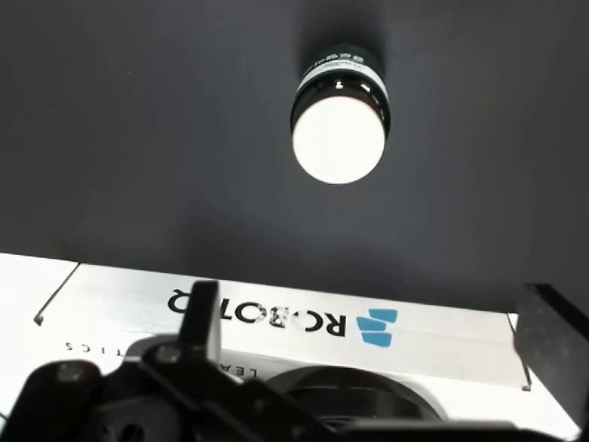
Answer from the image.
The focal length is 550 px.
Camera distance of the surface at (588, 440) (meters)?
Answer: ~0.084m
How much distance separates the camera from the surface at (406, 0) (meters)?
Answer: ~0.395m
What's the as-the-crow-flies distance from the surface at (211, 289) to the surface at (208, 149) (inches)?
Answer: ~13.2in
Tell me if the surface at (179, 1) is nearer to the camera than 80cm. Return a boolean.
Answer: true
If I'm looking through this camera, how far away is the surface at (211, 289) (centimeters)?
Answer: ~14.3cm
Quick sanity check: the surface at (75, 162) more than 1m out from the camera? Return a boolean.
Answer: false
